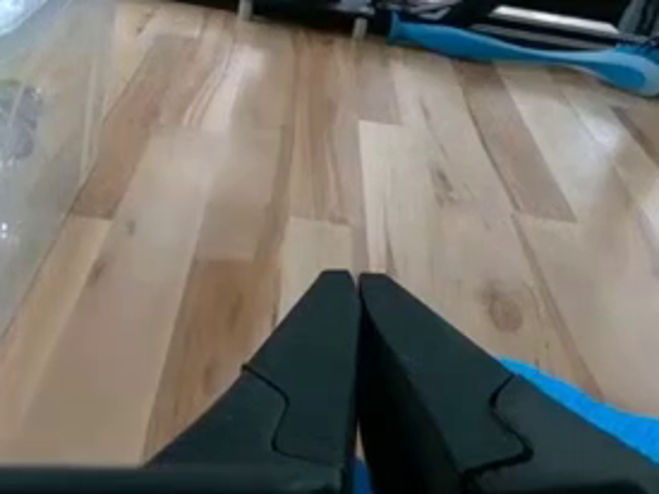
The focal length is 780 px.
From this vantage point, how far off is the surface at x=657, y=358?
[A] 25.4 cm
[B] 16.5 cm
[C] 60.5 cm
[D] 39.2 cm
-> [D]
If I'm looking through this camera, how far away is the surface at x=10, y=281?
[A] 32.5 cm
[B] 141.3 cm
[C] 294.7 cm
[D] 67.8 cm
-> [A]
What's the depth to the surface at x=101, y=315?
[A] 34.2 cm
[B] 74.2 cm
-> [A]
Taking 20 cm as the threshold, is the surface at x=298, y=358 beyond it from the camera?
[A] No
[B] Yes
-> [A]
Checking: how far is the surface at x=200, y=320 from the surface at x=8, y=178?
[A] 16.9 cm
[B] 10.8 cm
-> [B]
